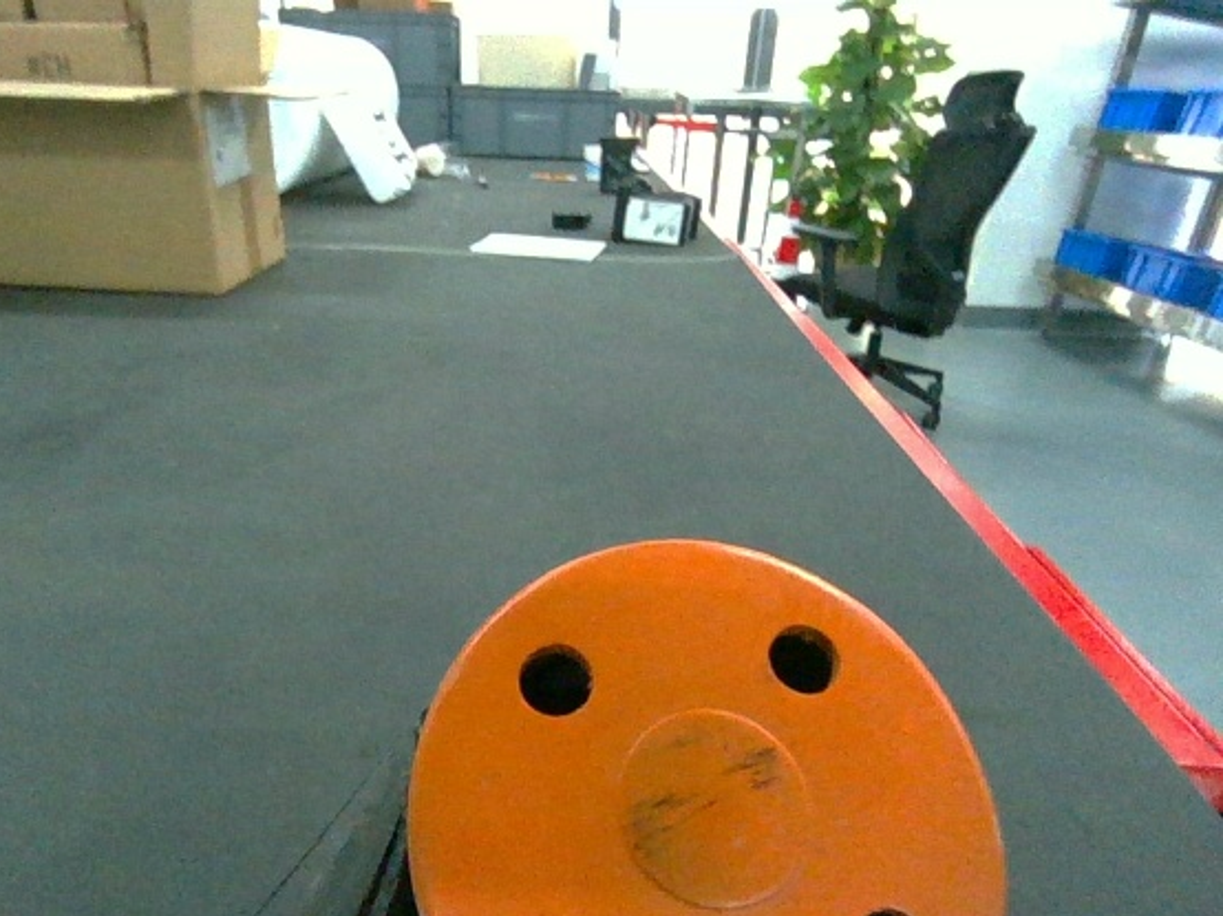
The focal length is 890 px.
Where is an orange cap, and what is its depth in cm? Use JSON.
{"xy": [707, 806], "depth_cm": 6.8}
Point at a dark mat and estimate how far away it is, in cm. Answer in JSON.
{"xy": [144, 530], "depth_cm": 61.6}
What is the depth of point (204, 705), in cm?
45.3
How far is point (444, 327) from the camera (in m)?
1.08
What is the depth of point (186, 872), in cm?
36.2
